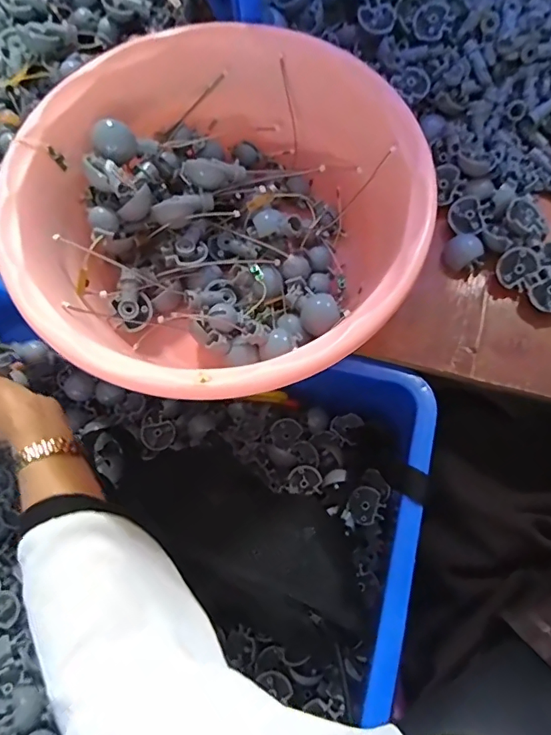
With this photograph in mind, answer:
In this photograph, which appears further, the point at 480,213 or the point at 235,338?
the point at 480,213

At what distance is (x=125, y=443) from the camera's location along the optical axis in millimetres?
578

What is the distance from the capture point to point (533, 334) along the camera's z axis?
459 mm

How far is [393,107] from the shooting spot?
1.344 feet

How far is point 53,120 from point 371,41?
0.328m

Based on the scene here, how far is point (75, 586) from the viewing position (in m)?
0.348

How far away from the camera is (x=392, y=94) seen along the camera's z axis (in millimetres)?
410

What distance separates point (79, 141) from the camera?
444 millimetres

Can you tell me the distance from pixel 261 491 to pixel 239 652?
0.513 ft

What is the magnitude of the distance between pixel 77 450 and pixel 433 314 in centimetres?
34.3

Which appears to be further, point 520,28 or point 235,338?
point 520,28

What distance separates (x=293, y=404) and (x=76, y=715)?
1.165ft

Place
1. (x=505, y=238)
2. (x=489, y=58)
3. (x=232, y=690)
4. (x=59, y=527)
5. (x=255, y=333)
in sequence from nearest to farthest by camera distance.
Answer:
1. (x=232, y=690)
2. (x=59, y=527)
3. (x=255, y=333)
4. (x=505, y=238)
5. (x=489, y=58)

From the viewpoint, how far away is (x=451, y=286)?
484 mm

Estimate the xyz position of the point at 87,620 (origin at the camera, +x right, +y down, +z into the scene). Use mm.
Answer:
(-127, 172, 339)

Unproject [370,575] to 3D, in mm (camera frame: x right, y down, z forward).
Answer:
(92, 201, 474)

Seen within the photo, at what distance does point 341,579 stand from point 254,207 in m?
0.344

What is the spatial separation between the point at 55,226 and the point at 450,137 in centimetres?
37.8

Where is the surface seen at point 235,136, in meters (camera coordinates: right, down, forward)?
(-0.039, -0.224, 0.507)

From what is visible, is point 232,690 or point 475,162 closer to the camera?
point 232,690

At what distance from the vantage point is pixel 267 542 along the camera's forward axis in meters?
0.432

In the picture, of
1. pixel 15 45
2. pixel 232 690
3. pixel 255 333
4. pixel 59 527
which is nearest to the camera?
pixel 232 690

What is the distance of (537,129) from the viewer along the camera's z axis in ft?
1.703
